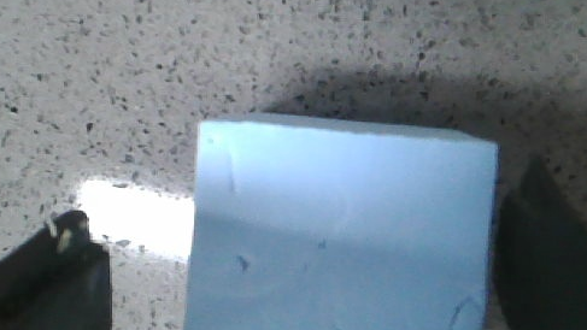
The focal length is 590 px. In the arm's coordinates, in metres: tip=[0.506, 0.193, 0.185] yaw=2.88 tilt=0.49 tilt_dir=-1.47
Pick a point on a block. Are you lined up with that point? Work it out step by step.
Block: pixel (339, 258)
Where the gripper would land: (303, 247)
Error right in the picture ≈ 0.007 m
Error up in the picture ≈ -0.002 m
Picture right, in the arm's axes = (cos(yaw), sin(yaw)) = (cos(2.88), sin(2.88)) = (-0.966, 0.259)
Picture up, in the arm's axes = (-sin(yaw), cos(yaw)) = (-0.259, -0.966)
Move = error right × picture right + error up × picture up = 0.007 × (-0.966, 0.259) + (-0.002) × (-0.259, -0.966) = (-0.006, 0.004) m
Target = tip + move = (0.506, 0.193) + (-0.006, 0.004) = (0.500, 0.197) m
Distance to move = √((-0.006)² + 0.004²) = 0.007 m
Lined up (within 0.02 m)? 0.007 < 0.02, so yes
